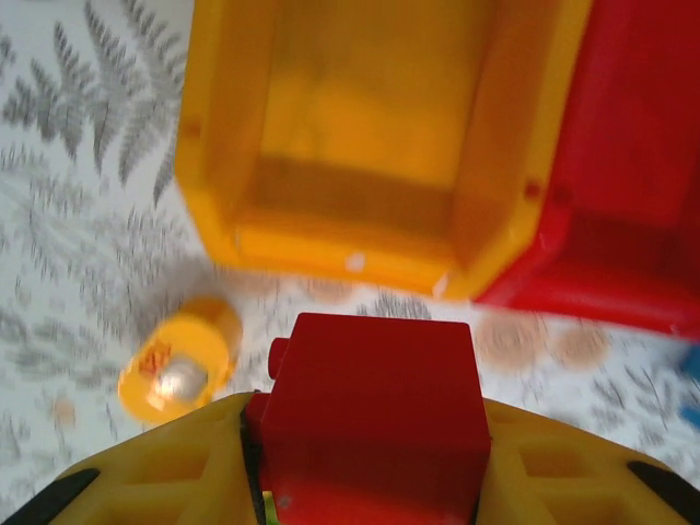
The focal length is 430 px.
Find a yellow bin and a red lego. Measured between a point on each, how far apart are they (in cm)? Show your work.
Yellow bin: pixel (368, 141), depth: about 20.9 cm
Red lego: pixel (375, 445), depth: about 6.3 cm
Offset in the image plane: about 8.7 cm
Depth offset = 20.9 - 6.3 = 14.6 cm
Total distance = sqrt(offset in the image plane^2 + depth offset^2) = sqrt(8.7^2 + 14.6^2) = 17.0 cm
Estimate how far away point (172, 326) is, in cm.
19.6
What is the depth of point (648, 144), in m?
0.21
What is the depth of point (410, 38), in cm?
20.0
